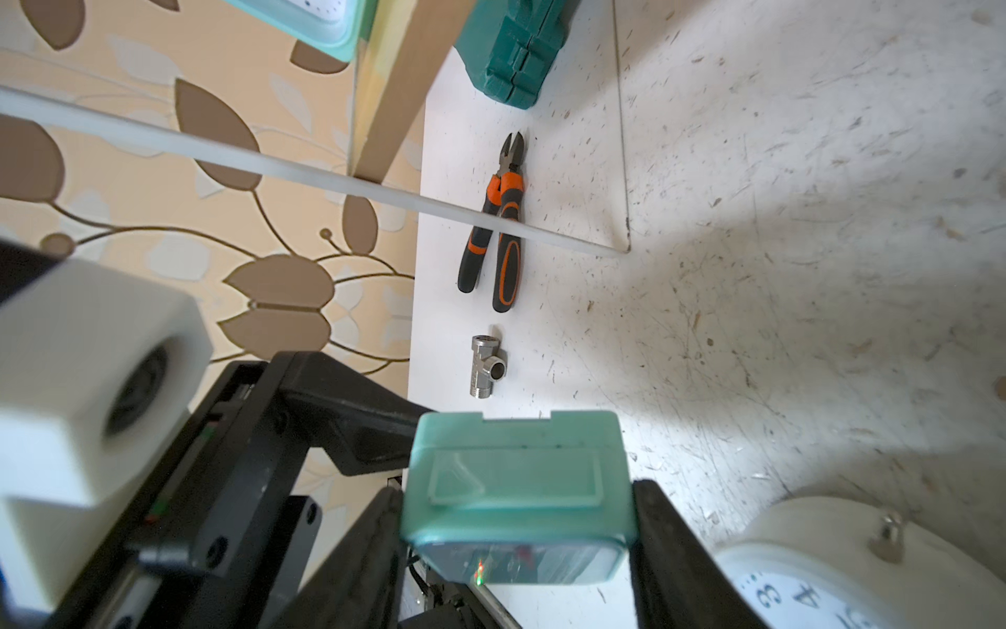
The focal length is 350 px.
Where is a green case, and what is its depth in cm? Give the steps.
Position in the image: (518, 509)
Opposite edges: (405, 497), (631, 497)
Size in the image = 631 - 405 = 226 px
Real size: about 5.4 cm
Distance = focal length * real size / size in the image = 350 * 5.4 / 226 = 8.4 cm
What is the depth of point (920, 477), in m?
0.115
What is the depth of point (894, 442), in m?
0.121
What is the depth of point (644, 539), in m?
0.080
